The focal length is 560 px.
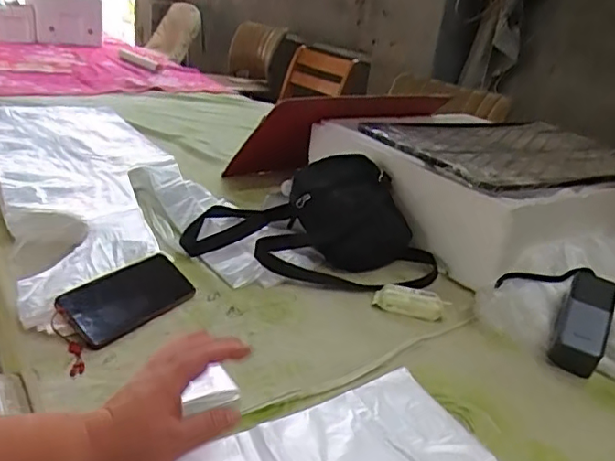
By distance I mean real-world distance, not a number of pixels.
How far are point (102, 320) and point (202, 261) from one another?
215mm

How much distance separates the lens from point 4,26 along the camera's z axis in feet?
6.383

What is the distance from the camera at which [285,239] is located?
832 millimetres

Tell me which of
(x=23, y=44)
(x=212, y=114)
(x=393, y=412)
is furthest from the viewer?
(x=23, y=44)

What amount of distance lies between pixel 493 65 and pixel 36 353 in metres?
2.113

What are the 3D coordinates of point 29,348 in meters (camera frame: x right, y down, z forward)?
(-0.307, 0.131, 0.620)

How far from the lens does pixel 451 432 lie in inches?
22.21

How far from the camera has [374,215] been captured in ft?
2.788

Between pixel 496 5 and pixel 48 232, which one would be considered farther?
pixel 496 5

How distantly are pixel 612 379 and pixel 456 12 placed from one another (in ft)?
6.452

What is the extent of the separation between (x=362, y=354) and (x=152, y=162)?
0.584 meters

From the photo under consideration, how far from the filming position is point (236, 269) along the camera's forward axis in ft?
2.623

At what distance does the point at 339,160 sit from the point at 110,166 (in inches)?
17.31

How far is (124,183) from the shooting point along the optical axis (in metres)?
0.998

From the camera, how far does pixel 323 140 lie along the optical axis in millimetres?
1038

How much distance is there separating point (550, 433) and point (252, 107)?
1.258 m

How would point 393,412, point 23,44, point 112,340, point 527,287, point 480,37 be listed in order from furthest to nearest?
1. point 480,37
2. point 23,44
3. point 527,287
4. point 112,340
5. point 393,412

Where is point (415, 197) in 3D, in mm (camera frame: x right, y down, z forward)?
(162, -50, 840)

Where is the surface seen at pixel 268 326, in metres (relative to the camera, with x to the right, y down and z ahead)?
(-0.049, 0.121, 0.702)

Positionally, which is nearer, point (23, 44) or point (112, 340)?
point (112, 340)

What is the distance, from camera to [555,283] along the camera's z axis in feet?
2.511

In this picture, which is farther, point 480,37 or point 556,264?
point 480,37

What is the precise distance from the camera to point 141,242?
76.8 centimetres
